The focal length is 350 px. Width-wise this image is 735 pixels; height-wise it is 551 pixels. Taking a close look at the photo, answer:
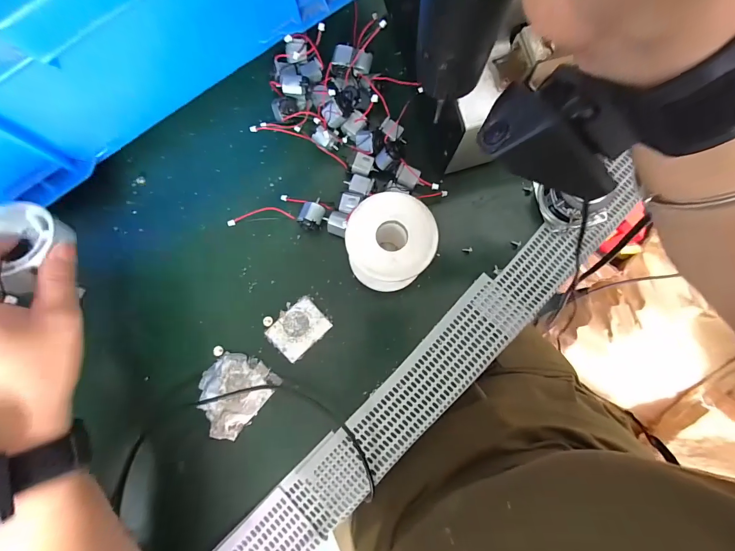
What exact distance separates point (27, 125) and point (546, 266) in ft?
1.324

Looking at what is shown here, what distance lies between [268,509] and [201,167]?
29.4 cm

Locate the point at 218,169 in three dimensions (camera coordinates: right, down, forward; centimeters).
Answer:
(-13.6, -9.6, 31.5)

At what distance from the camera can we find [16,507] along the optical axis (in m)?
0.171

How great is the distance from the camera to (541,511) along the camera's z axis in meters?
0.177

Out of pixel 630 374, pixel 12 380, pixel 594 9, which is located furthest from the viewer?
pixel 630 374

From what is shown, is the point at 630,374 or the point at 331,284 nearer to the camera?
the point at 331,284

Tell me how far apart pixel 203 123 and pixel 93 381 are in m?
0.239

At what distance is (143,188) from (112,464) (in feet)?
0.755

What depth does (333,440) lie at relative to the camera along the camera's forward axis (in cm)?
28.0

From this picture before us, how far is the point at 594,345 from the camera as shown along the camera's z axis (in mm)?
826

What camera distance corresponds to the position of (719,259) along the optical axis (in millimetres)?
172

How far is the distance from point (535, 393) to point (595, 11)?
0.327 metres

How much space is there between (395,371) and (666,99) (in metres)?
0.236

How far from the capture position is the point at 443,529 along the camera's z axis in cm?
19.7

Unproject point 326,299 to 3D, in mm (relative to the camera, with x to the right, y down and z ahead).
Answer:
(-36, 21, 300)

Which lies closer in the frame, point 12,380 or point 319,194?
point 12,380

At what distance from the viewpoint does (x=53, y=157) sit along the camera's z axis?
260mm

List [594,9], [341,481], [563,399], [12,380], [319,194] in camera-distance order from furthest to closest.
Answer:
[563,399] > [319,194] > [341,481] > [12,380] > [594,9]

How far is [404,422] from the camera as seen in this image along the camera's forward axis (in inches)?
11.08

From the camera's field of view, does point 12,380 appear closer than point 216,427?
Yes

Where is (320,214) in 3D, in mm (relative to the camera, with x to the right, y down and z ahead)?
(-40, -52, 293)

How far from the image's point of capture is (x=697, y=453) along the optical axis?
706 mm
